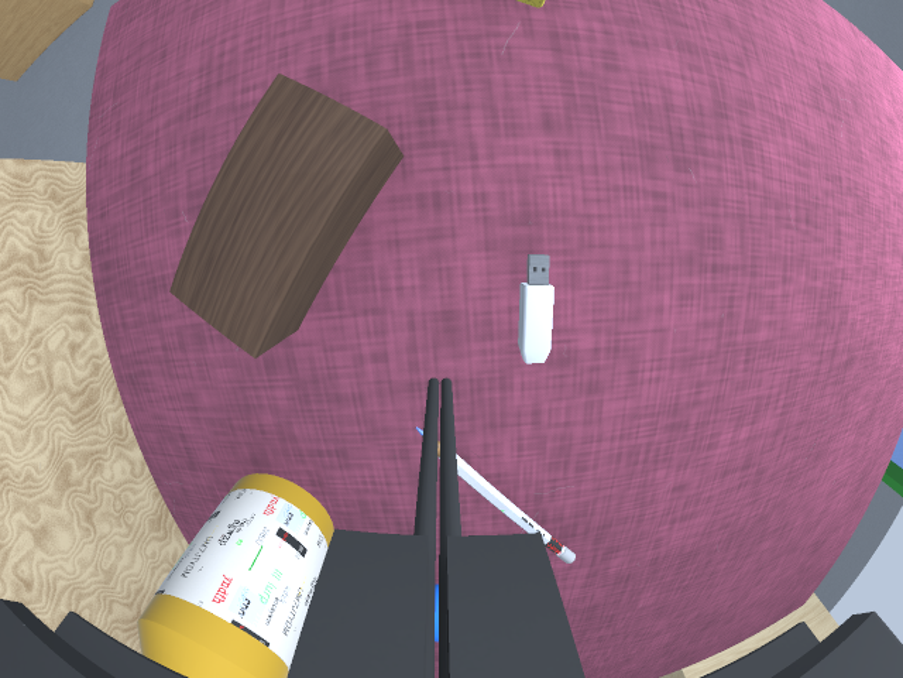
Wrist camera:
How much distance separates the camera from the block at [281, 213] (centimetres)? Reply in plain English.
The depth is 10.3 centimetres.

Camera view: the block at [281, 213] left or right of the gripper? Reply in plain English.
Hmm, left.

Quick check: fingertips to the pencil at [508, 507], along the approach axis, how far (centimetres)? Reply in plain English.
Close to 2.7 centimetres.

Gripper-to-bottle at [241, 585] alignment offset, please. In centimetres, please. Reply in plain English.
Move 8.3 centimetres left and 7.5 centimetres down to align with the bottle at [241, 585].

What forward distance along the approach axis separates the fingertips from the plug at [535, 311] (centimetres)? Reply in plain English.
Approximately 2.0 centimetres.

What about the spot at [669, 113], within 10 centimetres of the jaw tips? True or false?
False.

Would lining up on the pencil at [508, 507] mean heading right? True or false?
True.

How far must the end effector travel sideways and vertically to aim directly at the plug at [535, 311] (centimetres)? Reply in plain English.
Roughly 3.7 centimetres right and 2.5 centimetres up.

